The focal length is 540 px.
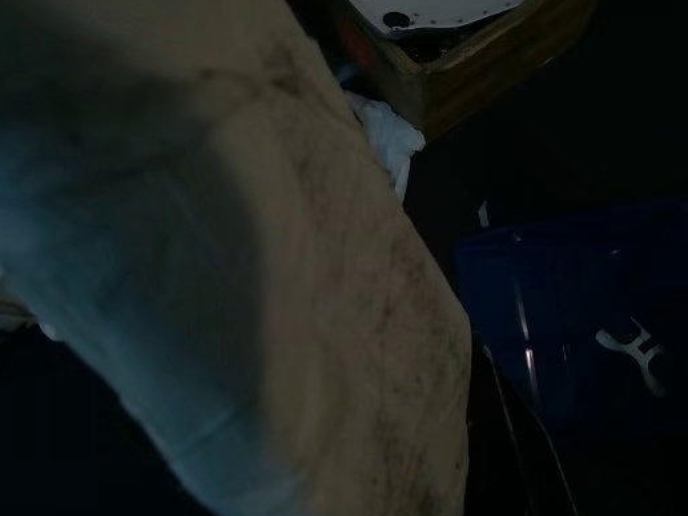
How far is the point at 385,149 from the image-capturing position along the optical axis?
640 mm

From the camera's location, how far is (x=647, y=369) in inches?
22.42

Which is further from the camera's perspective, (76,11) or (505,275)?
(505,275)

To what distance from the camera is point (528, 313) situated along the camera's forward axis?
1.985 feet

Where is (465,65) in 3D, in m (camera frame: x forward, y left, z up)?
(0.545, -0.123, 0.196)

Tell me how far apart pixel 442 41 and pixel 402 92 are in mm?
71

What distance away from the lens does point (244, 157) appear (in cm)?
6.1

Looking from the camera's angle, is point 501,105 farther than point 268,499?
Yes

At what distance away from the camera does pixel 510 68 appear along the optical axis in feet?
2.049

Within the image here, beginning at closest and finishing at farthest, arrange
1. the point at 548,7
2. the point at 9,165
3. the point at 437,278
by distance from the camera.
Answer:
the point at 9,165
the point at 437,278
the point at 548,7

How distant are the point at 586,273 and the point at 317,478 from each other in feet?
2.016

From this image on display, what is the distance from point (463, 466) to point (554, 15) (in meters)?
0.621

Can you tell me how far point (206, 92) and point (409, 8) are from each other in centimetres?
54.1

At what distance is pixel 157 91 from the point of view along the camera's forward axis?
63 millimetres

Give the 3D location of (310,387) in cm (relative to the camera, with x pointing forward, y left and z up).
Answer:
(6.2, 0.4, -1.5)

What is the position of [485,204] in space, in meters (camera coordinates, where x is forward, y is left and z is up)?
(0.642, -0.169, 0.064)

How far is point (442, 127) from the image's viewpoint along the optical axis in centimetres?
64.6

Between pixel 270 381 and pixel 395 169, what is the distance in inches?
23.58

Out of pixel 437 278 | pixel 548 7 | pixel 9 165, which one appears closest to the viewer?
pixel 9 165

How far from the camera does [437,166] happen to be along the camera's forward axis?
65.9 cm

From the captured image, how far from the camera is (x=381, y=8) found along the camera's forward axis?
1.769ft
